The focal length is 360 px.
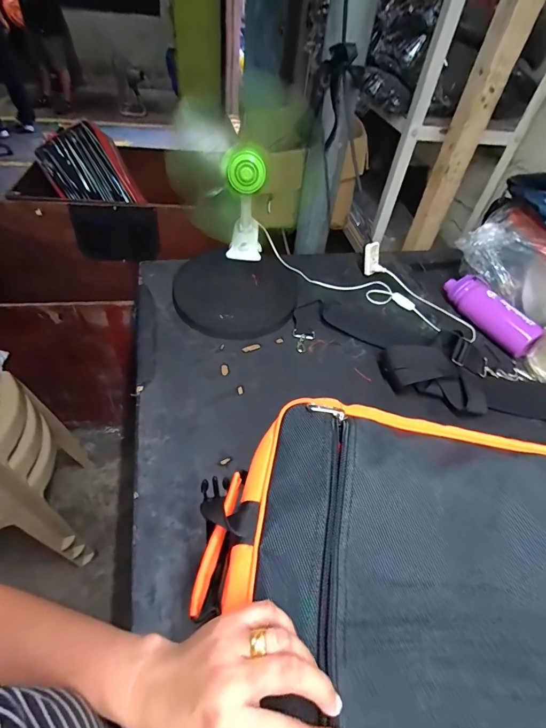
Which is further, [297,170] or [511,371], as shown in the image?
[297,170]

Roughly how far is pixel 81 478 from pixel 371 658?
141.5 centimetres

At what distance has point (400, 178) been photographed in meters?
1.231

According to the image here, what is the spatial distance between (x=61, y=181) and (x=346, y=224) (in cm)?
130.5

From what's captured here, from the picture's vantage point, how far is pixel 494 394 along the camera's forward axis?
0.708 metres

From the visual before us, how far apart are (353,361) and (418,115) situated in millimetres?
848

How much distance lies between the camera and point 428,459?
35.0cm

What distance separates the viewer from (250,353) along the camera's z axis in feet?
2.428

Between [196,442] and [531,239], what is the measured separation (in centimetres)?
77.9

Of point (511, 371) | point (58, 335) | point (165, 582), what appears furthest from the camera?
point (58, 335)

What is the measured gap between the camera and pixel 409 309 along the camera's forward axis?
871 millimetres

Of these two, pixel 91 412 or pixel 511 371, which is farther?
pixel 91 412

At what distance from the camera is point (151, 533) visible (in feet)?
1.627

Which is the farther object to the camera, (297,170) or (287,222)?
(287,222)

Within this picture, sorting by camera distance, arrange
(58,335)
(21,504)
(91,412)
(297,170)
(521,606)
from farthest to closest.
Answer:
(91,412), (297,170), (58,335), (21,504), (521,606)

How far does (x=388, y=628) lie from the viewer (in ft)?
0.922

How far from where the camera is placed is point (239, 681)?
0.713 feet

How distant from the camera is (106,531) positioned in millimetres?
1239

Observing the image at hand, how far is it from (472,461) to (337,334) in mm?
468

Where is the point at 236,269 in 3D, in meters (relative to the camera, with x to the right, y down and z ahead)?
(-0.088, -0.228, 0.871)

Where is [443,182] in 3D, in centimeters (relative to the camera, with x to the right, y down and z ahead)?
(50.7, -53.8, 107.0)

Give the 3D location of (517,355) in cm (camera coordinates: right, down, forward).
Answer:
(53.0, -1.9, 78.2)

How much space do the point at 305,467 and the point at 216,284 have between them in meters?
0.581
